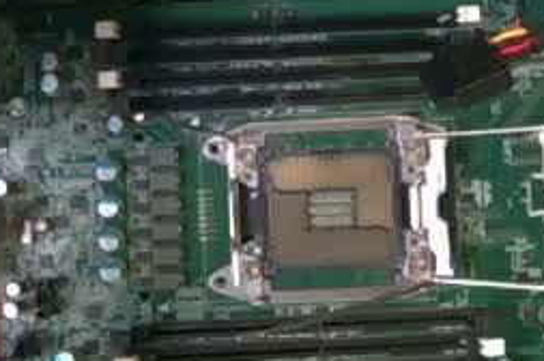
**The square silver processor chip near (336, 220): how wide (m)?**
about 0.086 m

**Find the distance between the square silver processor chip near (336, 220) and the camera. Answer in m.**
about 0.357 m

